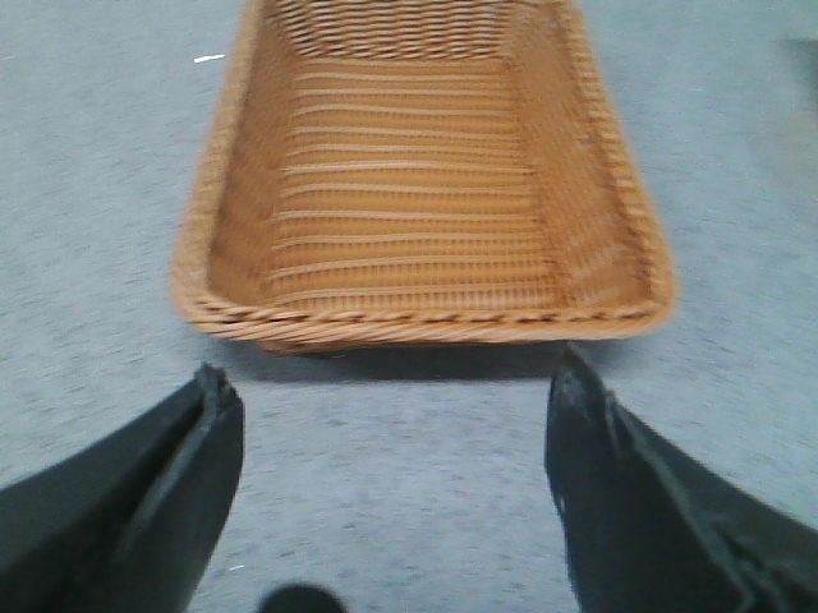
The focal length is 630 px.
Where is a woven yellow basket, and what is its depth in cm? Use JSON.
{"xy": [418, 179], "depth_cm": 42.1}
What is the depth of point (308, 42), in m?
0.504
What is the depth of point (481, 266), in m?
0.373
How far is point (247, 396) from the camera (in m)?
0.324
